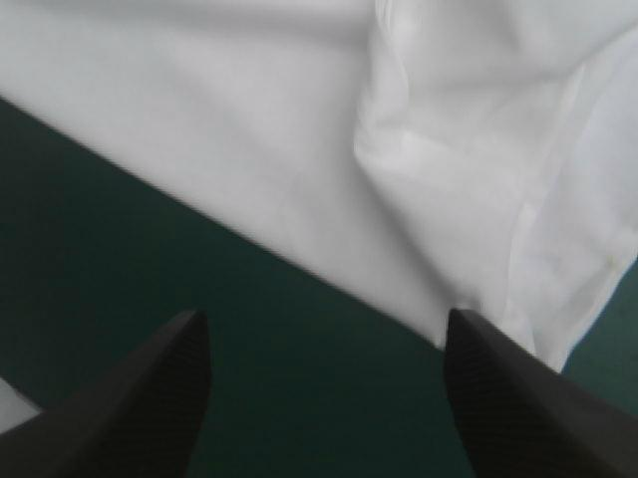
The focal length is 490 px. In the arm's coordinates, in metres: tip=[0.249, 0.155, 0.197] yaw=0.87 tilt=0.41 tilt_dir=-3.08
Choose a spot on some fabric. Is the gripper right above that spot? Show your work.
Fabric: at (431, 151)
Where the gripper would land: (389, 270)
Offset right in the image ≈ 0.017 m
Offset up in the image ≈ 0.055 m
Image right, in the arm's axes = (cos(yaw), sin(yaw)) = (cos(0.87), sin(0.87)) = (0.645, 0.764)
Image up, in the arm's axes = (-sin(yaw), cos(yaw)) = (-0.764, 0.645)
Move = offset right × image right + offset up × image up = 0.017 × (0.645, 0.764) + 0.055 × (-0.764, 0.645) = (-0.031, 0.048) m
Target = tip + move = (0.249, 0.155) + (-0.031, 0.048) = (0.218, 0.203) m
Distance to move = √((-0.031)² + 0.048²) = 0.057 m
Lined up (within 0.02 m)? 0.057 ≥ 0.02, so no
